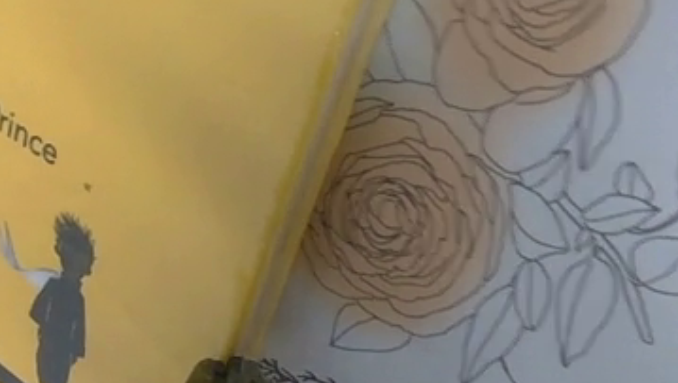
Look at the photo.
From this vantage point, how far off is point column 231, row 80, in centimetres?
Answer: 13.3 cm
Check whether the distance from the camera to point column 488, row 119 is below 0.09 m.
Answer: no
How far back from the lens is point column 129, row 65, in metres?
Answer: 0.140 m
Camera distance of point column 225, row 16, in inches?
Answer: 5.1 in
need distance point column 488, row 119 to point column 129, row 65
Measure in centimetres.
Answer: 6.1 cm
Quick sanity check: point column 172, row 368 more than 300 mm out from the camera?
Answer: no
